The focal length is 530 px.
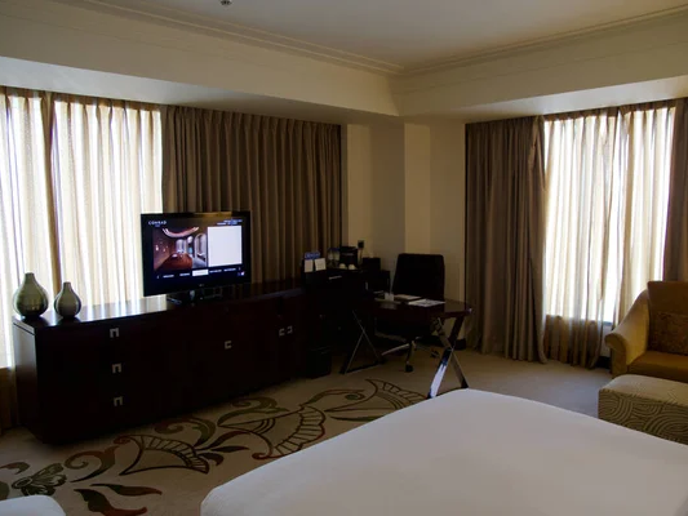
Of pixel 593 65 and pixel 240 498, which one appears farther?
pixel 593 65

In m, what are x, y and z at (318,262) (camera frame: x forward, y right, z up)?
(4.98, -0.24, -0.04)

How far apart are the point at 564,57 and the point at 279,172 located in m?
2.67

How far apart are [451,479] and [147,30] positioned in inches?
125

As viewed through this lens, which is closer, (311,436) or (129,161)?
(311,436)

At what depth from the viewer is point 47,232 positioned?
3843 millimetres

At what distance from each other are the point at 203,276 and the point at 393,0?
2407 millimetres

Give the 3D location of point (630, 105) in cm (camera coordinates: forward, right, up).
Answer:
(462, 246, 131)

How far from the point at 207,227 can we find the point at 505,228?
2986 mm

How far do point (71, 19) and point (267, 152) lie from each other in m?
2.21

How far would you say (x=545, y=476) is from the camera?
1840 millimetres

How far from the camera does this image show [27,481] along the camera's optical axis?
2967 millimetres

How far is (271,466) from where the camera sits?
1931 mm

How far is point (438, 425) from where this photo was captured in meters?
2.24

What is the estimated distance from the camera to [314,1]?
10.5ft

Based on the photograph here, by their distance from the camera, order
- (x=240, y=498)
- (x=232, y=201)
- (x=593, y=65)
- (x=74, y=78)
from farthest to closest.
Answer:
(x=232, y=201) → (x=593, y=65) → (x=74, y=78) → (x=240, y=498)

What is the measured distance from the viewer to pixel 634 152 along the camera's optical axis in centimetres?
467

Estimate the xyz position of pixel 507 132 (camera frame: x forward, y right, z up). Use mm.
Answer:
(5313, 1626, 1250)

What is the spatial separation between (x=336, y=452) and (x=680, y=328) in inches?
129

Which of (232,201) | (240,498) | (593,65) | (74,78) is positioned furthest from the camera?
(232,201)

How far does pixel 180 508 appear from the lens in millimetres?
2710

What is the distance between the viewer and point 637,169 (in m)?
4.69

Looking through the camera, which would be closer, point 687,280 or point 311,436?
point 311,436
